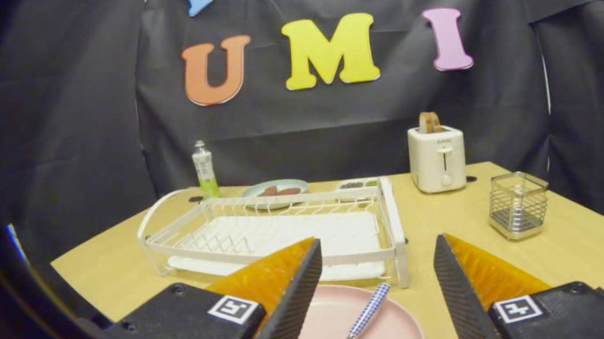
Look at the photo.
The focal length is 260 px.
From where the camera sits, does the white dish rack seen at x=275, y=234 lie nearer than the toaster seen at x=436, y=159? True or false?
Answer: True.
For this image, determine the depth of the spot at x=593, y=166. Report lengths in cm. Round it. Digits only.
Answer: 48
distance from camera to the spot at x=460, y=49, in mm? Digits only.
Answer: 758
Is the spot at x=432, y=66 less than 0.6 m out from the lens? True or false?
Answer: False.
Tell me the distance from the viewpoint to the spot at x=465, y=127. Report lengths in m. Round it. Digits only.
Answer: 0.83
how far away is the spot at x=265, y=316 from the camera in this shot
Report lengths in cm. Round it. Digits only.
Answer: 8
